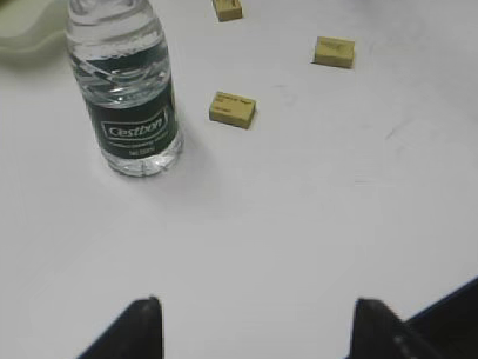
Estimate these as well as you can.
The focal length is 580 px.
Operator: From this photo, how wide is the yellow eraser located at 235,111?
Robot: 23 millimeters
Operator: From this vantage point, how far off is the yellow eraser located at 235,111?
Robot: 435 millimeters
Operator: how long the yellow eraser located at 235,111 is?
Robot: 33 millimeters
